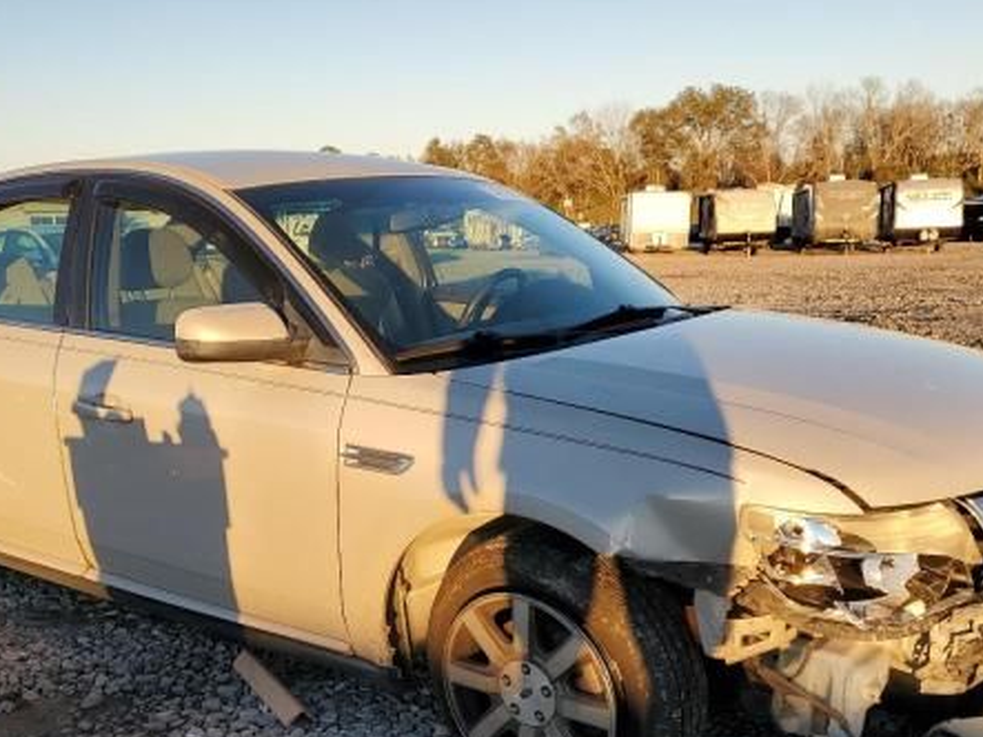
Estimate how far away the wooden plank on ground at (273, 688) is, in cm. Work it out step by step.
Opposite edges: (236, 653), (300, 721)
True size ≈ 32.7 cm
Apparent size = sqrt((300 - 236)^2 + (721 - 653)^2) = 93 px
Focal length ≈ 1150 px
Depth = focal length * true size / apparent size = 1150 * 32.7 / 93 = 404.4 cm
